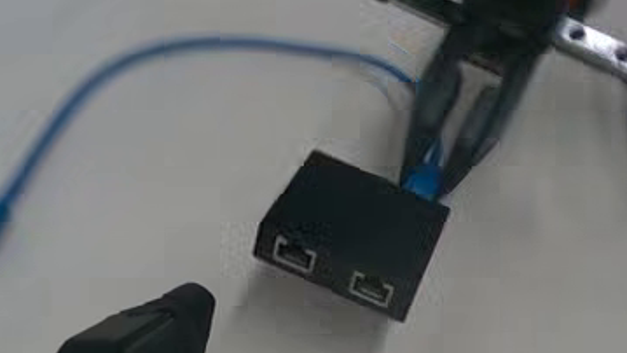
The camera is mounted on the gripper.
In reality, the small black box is 6 centimetres wide.
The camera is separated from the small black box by 24 centimetres.
